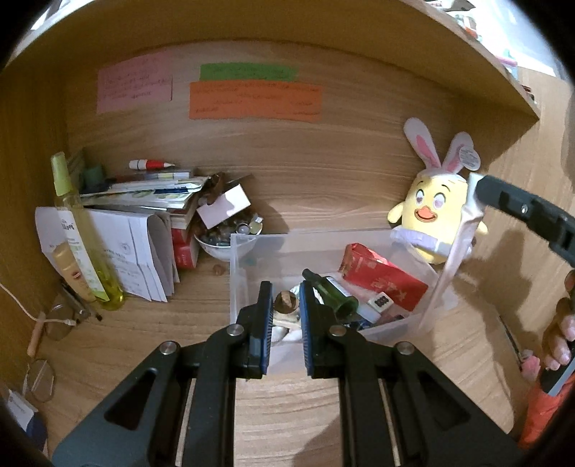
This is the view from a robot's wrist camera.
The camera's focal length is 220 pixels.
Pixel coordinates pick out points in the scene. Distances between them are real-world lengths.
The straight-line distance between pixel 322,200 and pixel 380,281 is 18.8 cm.
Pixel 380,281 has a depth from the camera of 29.4 cm.
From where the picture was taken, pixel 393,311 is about 27.8 cm away.
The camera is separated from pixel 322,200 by 41.2 cm.
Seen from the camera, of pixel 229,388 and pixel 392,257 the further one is pixel 392,257.
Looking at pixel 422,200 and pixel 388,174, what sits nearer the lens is pixel 422,200.
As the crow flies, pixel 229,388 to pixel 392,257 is 34.6 cm.
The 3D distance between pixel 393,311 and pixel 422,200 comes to 20.7 cm.
